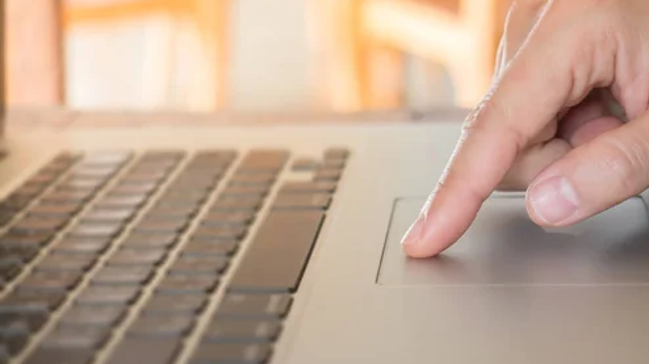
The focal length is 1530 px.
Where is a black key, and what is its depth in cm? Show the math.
Position in the image: (277, 252)
Edges: (243, 292), (314, 212)
Size in pixels = sqrt((314 - 243)^2 + (292 - 212)^2) = 107 px
Physical size: about 2.9 cm
Depth = focal length * physical size / size in pixels = 1530 * 2.9 / 107 = 41.5 cm
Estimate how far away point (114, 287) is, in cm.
39.5
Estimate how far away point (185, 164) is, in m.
0.499
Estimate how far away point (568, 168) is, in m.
0.423
